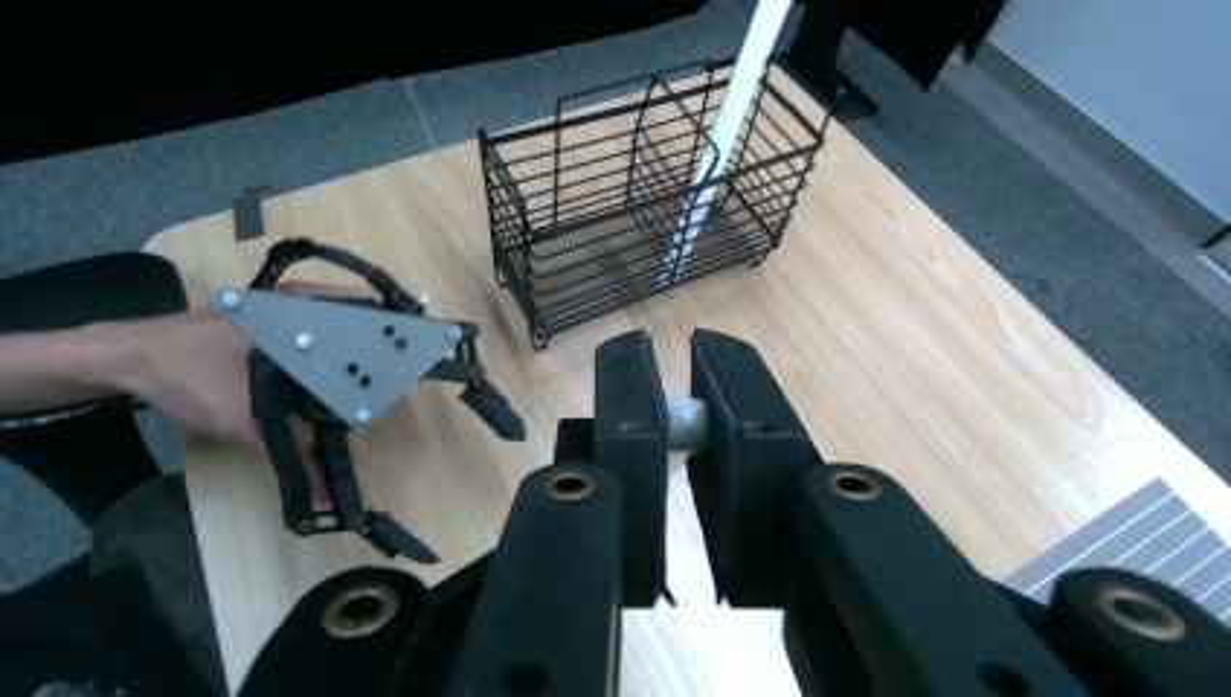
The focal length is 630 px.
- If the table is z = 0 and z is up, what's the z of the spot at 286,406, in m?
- 0.122 m
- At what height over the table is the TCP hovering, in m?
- 0.281 m
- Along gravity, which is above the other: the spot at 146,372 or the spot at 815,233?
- the spot at 146,372
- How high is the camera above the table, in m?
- 0.379 m
